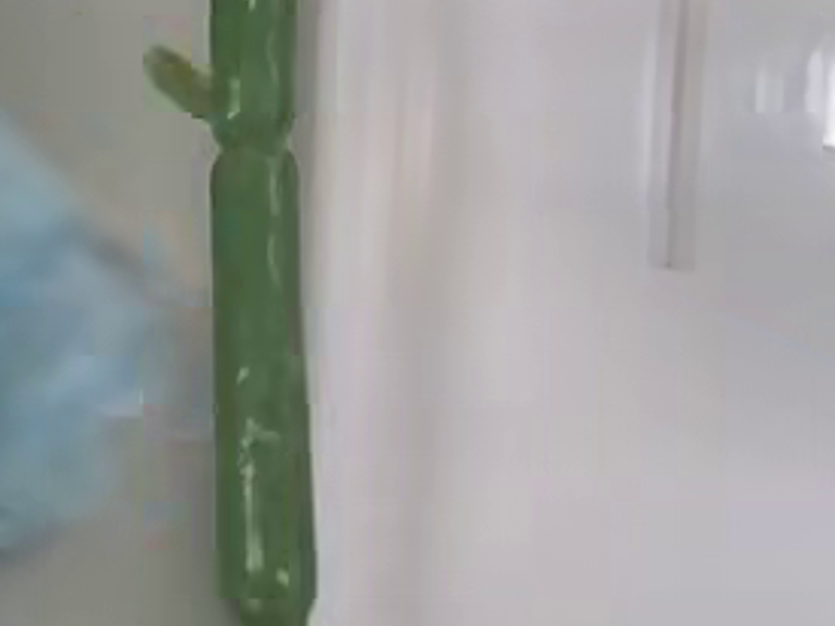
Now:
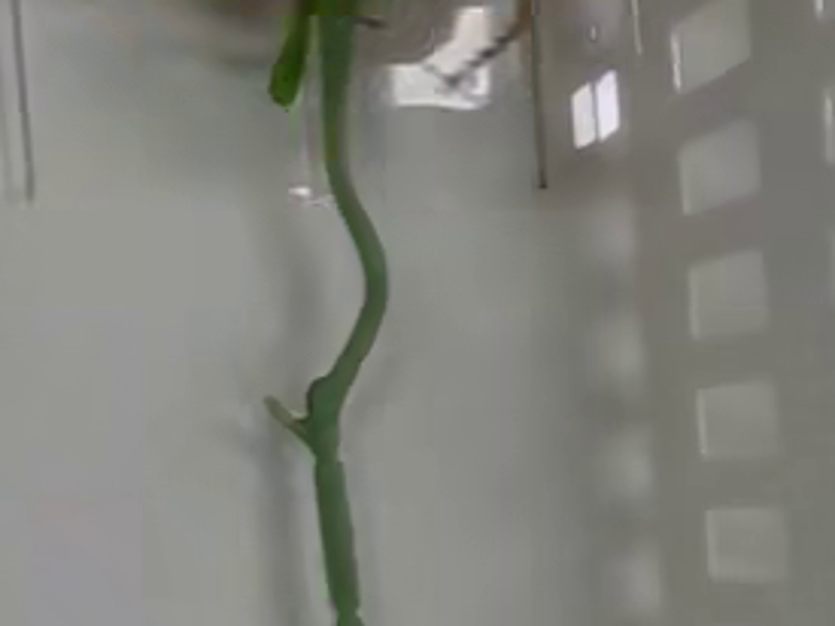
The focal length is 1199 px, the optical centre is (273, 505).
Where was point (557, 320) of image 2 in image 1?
out of view
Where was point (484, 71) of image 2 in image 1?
out of view
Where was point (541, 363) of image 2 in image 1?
out of view
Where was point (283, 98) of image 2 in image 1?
out of view
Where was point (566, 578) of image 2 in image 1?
out of view
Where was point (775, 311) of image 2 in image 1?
out of view
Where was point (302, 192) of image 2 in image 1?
out of view
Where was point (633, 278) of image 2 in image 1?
out of view
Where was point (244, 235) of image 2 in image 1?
out of view
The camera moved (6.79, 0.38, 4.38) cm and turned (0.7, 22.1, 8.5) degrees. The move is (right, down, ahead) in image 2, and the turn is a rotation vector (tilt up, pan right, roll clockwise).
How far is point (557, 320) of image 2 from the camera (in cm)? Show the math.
Match in image 1: out of view, so can't triangulate
Estimated depth ≈ 24.6 cm
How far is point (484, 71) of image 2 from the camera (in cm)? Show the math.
Match in image 1: out of view, so can't triangulate
Estimated depth ≈ 24.2 cm
